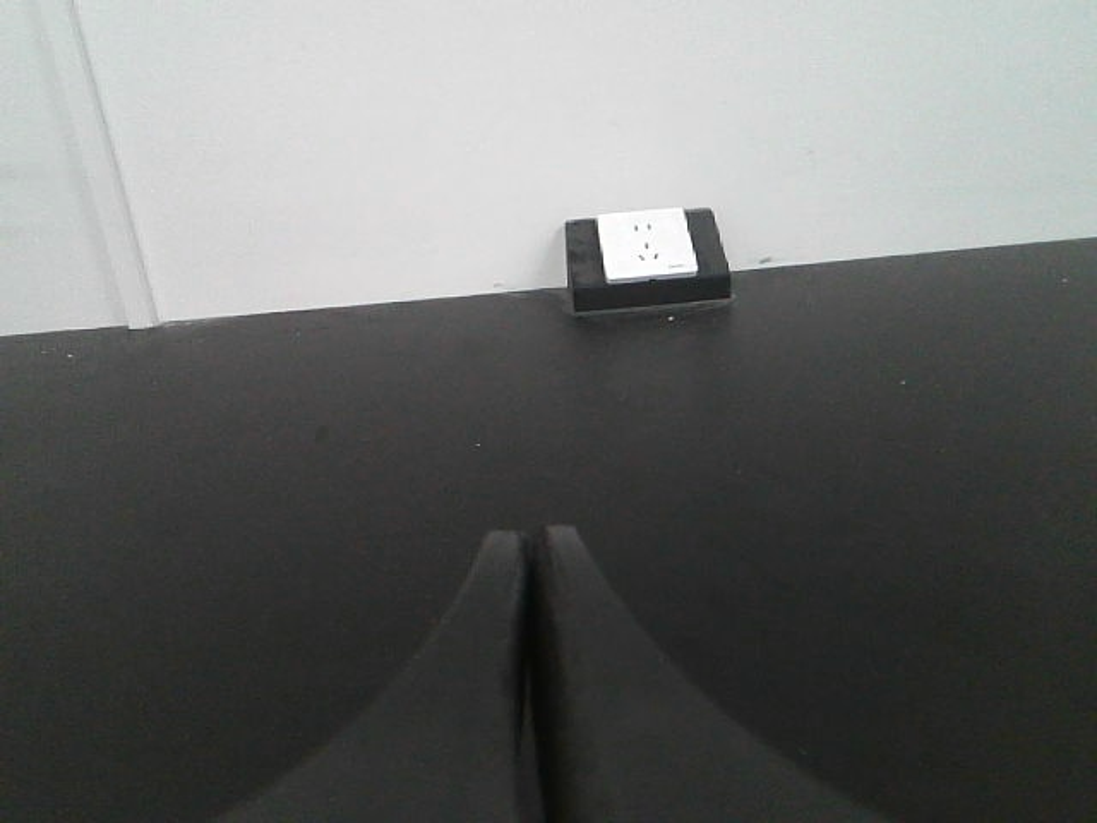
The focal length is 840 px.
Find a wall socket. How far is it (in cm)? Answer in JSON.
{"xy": [645, 244], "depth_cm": 80.2}
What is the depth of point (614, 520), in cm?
44.7
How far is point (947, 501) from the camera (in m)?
0.437
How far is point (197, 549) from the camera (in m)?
0.452
